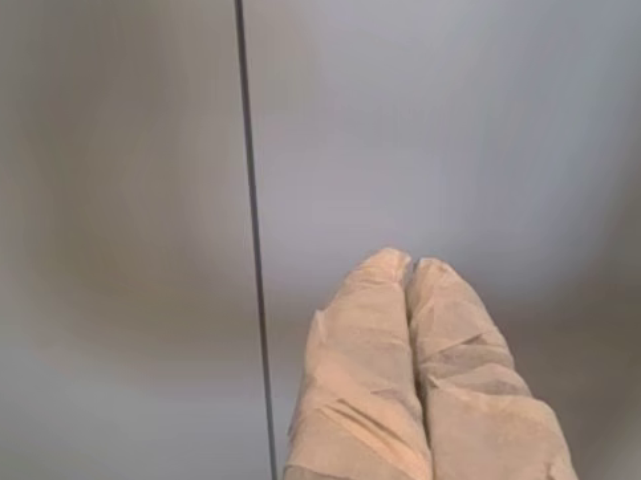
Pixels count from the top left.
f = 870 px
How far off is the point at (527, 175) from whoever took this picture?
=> about 57.1 cm
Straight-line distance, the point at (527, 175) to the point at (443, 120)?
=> about 7.1 cm
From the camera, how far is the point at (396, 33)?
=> about 51.4 cm
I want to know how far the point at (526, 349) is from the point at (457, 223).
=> about 14.0 cm
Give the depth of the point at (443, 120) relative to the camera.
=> about 54.8 cm
